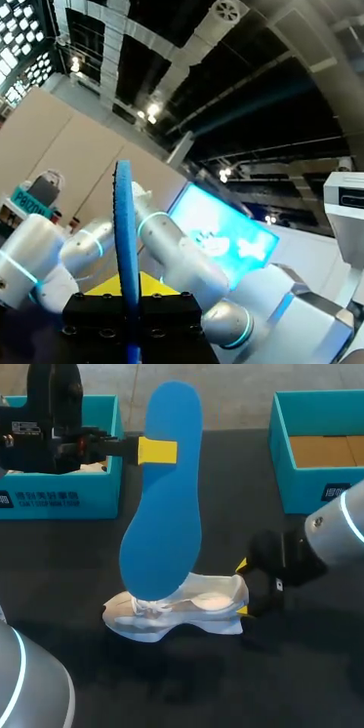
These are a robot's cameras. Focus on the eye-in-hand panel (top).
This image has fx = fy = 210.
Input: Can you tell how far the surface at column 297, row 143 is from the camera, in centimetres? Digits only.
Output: 489.7
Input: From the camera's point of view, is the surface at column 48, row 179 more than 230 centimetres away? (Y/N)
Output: N.
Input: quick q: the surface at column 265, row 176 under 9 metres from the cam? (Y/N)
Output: Y.
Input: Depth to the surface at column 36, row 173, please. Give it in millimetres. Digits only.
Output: 1889
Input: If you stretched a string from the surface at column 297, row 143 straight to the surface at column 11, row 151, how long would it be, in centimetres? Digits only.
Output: 603.7
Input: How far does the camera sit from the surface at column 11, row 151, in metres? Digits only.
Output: 1.812
